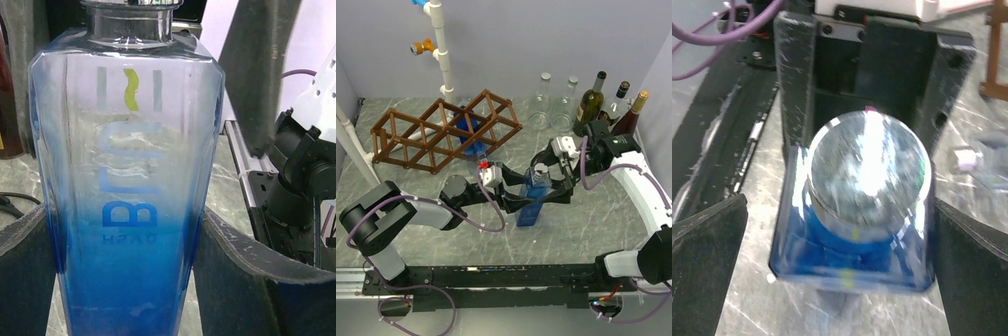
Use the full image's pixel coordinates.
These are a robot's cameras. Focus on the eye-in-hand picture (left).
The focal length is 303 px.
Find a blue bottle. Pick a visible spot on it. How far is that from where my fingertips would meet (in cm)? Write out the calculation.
Where the fingertips would meet: pixel (129, 205), depth ≈ 14.9 cm
Blue bottle: pixel (125, 175), depth ≈ 10.2 cm
Ahead = object depth - fingertip depth = 10.2 - 14.9 = -4.7 cm
Right of the fingertips ≈ 0.1 cm
Down from the fingertips ≈ -1.6 cm
Straight-line distance = √(ahead² + right² + down²) = √((-4.7)² + 0.1² + (-1.6)²) = 5.0 cm
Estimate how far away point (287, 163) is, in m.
0.34
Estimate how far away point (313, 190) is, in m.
0.33
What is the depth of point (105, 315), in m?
0.14
